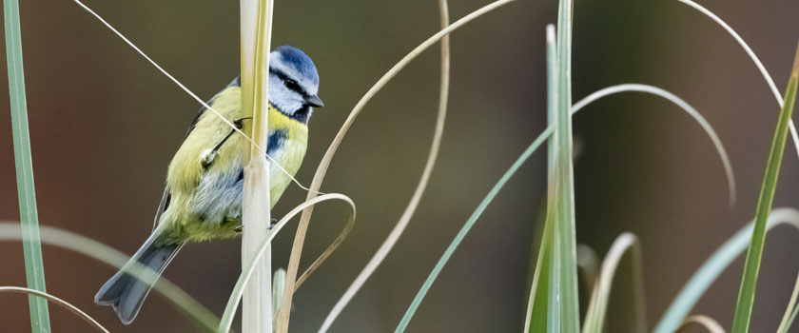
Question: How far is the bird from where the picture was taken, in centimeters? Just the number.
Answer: 44.2

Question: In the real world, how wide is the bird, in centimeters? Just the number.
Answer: 4.4

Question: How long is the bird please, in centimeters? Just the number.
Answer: 12.6

